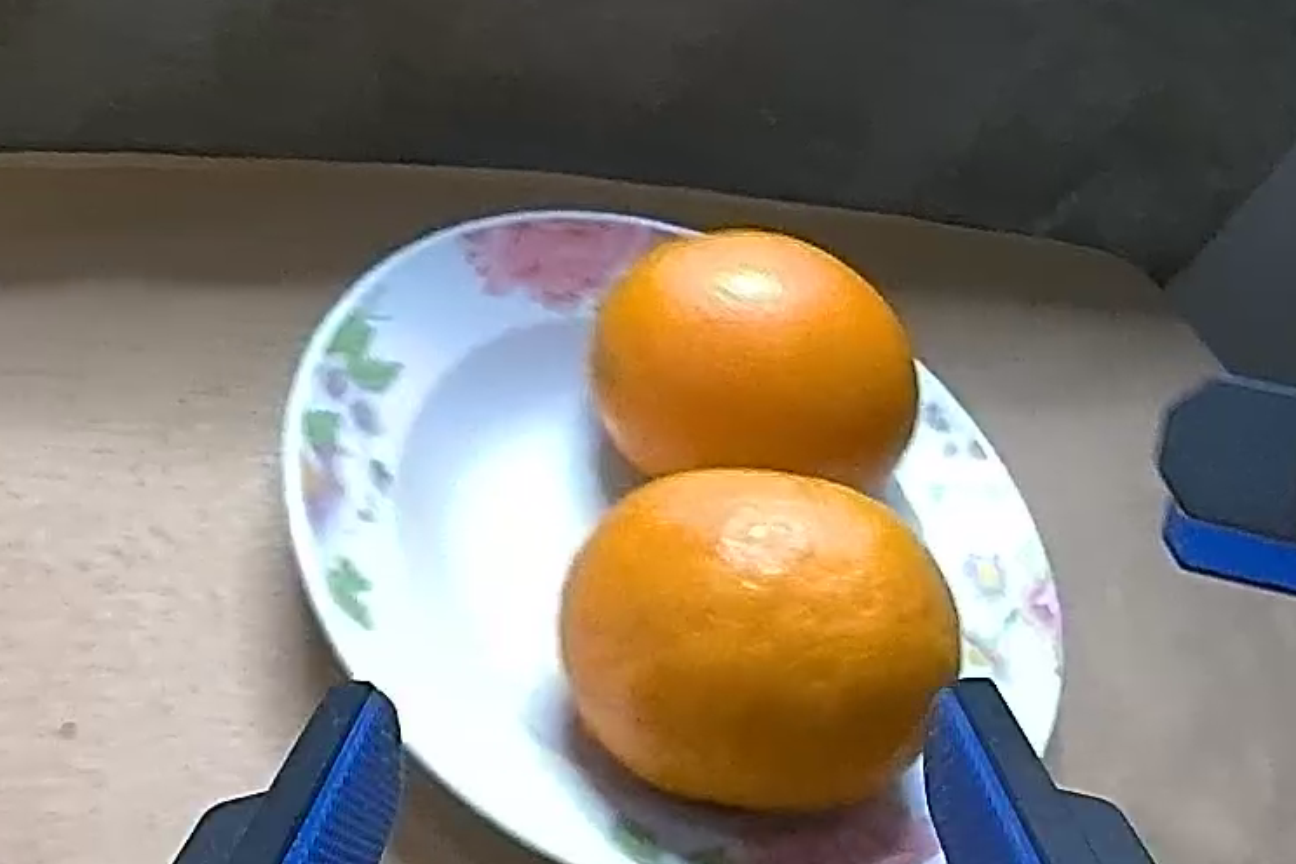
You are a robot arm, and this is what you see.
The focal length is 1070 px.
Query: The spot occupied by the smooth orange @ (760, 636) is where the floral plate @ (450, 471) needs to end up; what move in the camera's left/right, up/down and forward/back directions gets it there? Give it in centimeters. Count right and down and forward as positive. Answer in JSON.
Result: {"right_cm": 6.1, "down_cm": 2.2, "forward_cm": -7.0}
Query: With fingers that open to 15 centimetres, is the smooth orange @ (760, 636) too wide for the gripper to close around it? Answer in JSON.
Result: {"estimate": false}
